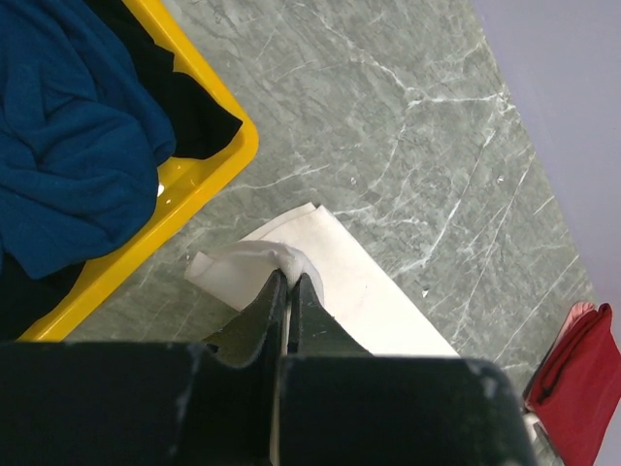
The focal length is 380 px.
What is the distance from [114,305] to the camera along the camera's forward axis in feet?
0.934

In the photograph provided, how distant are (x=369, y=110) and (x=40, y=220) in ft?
0.988

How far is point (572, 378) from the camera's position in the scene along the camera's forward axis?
63.6 cm

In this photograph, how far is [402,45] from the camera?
0.400m

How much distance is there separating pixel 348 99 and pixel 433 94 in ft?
0.400

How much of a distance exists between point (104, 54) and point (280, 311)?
0.198m

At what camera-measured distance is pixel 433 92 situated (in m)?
0.432

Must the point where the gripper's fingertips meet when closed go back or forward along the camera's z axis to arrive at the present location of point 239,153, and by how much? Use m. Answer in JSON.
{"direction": "forward", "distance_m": 0.108}

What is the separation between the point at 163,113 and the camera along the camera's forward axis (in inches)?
9.44

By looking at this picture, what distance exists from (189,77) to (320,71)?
0.503ft

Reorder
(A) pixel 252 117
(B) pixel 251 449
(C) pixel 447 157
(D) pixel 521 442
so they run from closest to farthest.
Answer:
(D) pixel 521 442 < (B) pixel 251 449 < (A) pixel 252 117 < (C) pixel 447 157

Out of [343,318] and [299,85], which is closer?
[299,85]

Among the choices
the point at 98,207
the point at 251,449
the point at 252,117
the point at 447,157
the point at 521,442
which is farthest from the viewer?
the point at 447,157

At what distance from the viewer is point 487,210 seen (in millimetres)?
512

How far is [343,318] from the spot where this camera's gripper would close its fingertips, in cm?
26.5

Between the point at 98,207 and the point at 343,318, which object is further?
the point at 343,318

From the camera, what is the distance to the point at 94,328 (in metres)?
0.279

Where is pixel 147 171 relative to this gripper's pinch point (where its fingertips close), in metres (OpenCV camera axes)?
(-0.096, -0.058, 0.091)

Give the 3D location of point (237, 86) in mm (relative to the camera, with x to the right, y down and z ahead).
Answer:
(-60, -123, 313)

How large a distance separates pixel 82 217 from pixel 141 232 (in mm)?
34

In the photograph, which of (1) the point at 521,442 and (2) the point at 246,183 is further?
(2) the point at 246,183

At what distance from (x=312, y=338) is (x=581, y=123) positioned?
0.559 metres

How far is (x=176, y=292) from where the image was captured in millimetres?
307

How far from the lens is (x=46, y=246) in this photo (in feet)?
0.709

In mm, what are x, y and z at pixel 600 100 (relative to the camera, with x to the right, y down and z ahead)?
(349, -162, 450)

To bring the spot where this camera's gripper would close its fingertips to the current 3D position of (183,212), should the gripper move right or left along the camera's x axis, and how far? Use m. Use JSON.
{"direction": "left", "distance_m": 0.075}

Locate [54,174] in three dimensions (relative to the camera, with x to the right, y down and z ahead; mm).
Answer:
(-139, -33, 205)
